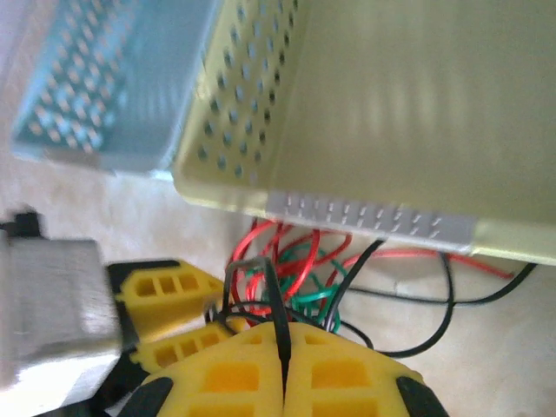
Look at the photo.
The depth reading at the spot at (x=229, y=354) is 72 millimetres.
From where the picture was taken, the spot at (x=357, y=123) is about 224 millimetres away.
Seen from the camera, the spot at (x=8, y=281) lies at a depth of 89 millimetres.
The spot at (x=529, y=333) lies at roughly 162 millimetres from the camera.
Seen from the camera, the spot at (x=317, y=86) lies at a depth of 245 millimetres.
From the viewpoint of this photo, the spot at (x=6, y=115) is 507 millimetres away.
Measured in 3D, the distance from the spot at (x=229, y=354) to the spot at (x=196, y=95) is 151 millimetres.
